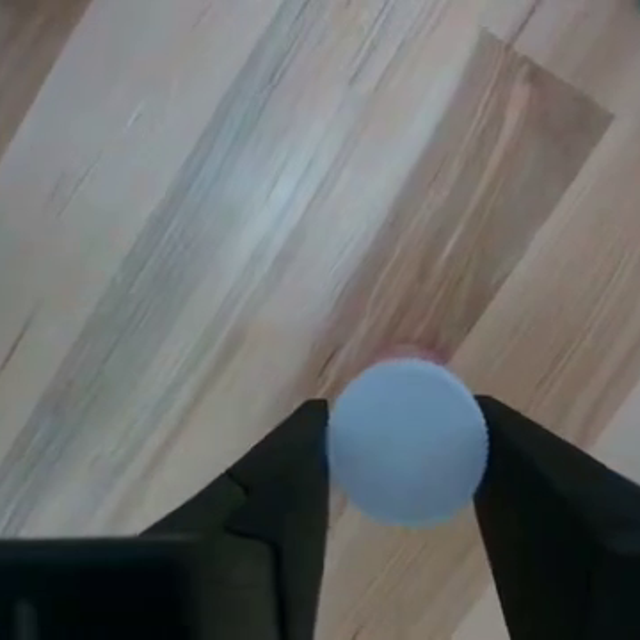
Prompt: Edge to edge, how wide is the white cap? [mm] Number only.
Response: 27

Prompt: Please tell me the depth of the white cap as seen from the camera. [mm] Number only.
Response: 94

